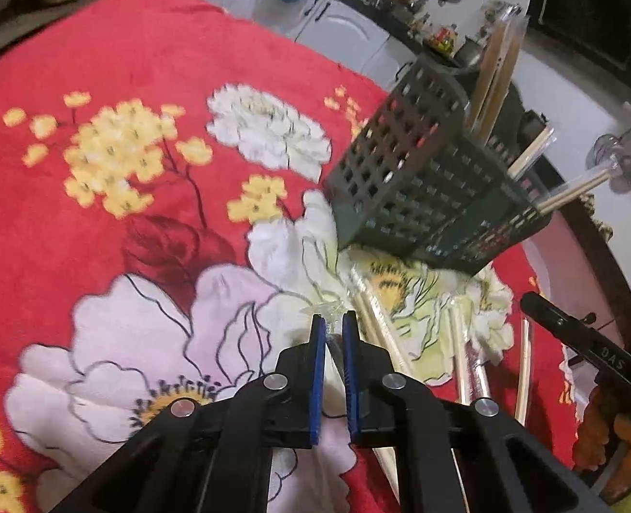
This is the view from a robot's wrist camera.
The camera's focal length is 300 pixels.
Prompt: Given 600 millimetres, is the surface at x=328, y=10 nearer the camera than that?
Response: no

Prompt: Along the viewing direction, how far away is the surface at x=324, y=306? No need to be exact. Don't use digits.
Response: one hundred fifty-five millimetres

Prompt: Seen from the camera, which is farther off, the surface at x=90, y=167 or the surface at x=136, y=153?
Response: the surface at x=136, y=153

